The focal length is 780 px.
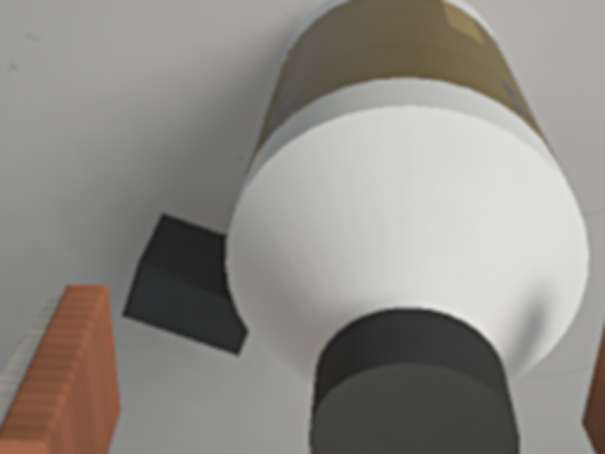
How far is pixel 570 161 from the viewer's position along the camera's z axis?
25.0 cm

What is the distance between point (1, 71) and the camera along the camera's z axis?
0.25 m

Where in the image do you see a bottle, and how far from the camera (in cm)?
[406, 248], 12.6 cm

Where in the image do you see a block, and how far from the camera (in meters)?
[187,285], 0.245 meters

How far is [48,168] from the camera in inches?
10.51

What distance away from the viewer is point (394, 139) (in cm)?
13.5

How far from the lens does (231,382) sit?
30.8 centimetres
